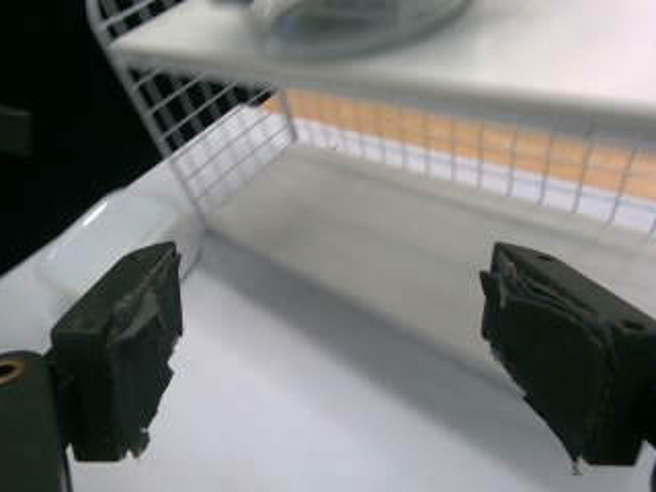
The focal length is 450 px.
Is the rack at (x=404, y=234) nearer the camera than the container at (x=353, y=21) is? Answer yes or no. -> No
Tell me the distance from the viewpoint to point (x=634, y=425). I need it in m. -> 0.070 m
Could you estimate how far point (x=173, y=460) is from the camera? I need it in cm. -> 29.9 cm
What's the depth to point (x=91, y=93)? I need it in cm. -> 94.5 cm
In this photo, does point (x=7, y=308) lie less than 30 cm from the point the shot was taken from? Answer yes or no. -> No
